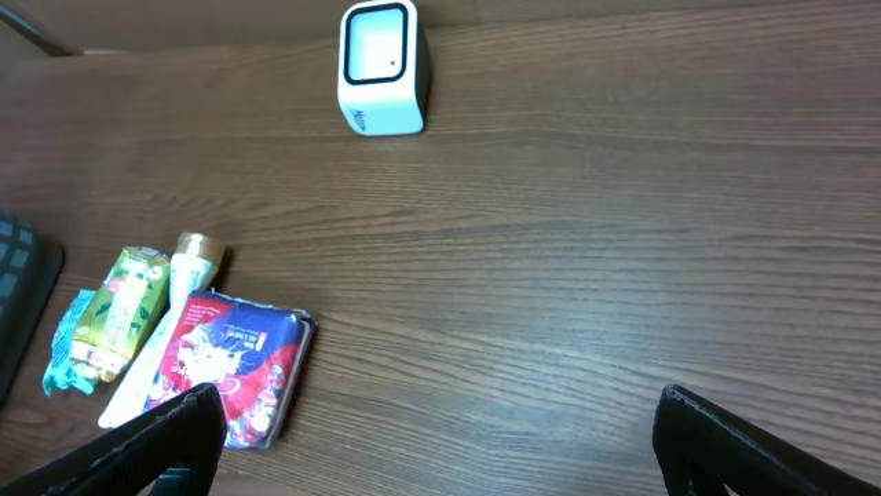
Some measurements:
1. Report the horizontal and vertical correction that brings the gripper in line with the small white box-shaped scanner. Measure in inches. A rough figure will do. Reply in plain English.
2 in to the left and 1 in up in the end effector's frame.
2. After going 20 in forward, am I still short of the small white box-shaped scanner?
no
